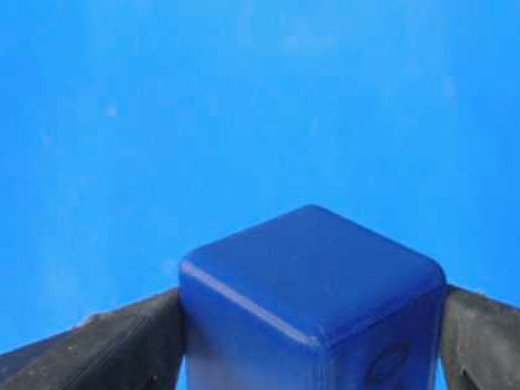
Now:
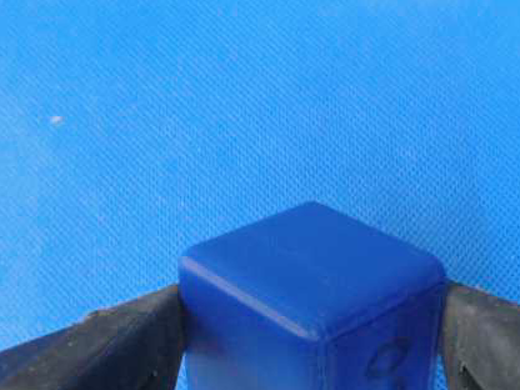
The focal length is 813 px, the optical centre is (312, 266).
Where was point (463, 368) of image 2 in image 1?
on the gripper
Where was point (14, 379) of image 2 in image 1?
on the gripper
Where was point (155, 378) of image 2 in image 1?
on the gripper
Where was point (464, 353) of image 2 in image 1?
on the gripper
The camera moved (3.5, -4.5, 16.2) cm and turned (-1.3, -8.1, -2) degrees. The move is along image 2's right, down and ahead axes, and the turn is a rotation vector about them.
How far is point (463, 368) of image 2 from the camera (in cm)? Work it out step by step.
In image 1: it moves with the camera, so can't triangulate
Depth ≈ 13.6 cm
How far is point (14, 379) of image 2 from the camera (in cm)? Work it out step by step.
In image 1: it moves with the camera, so can't triangulate
Depth ≈ 9.8 cm
